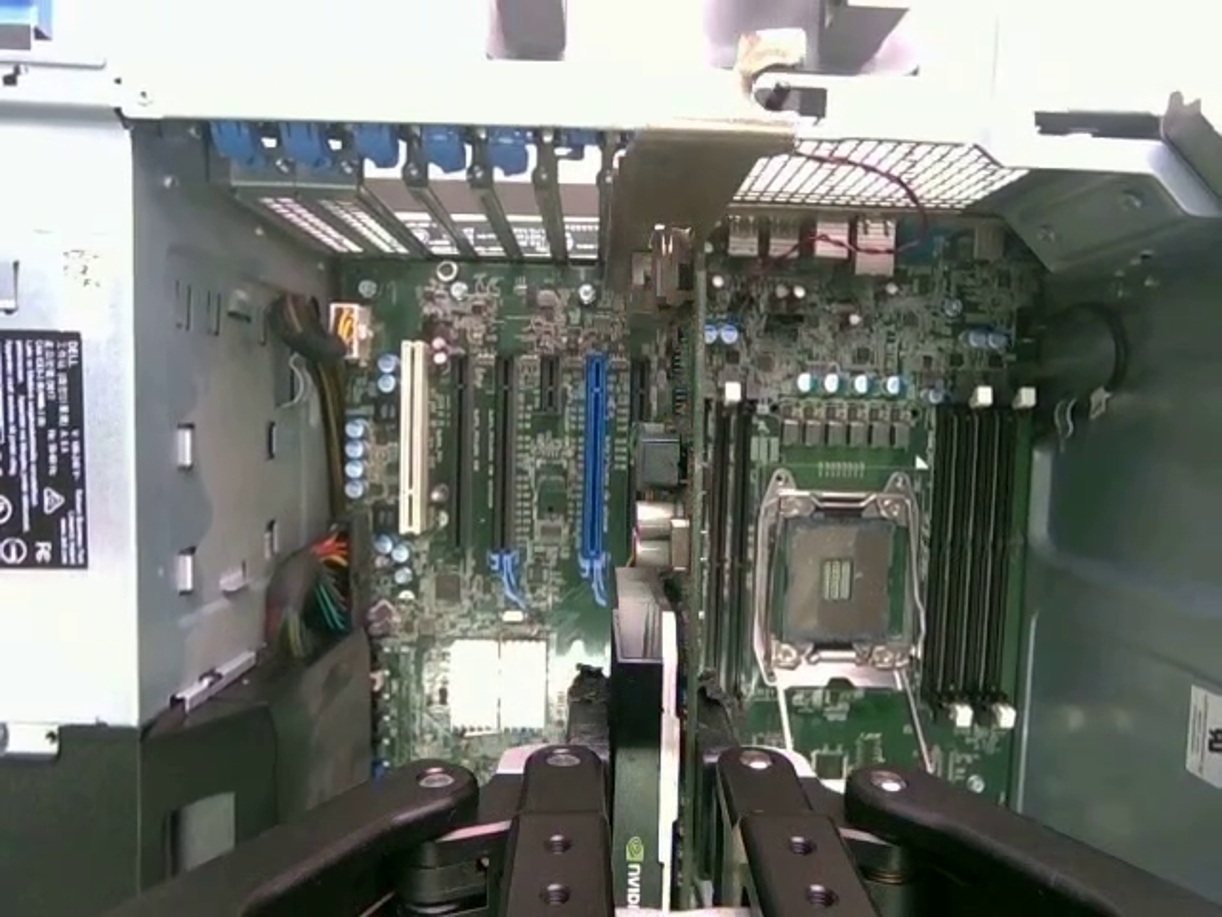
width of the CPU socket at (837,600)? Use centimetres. About 7.6 cm
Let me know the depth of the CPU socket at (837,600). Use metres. About 0.352 m
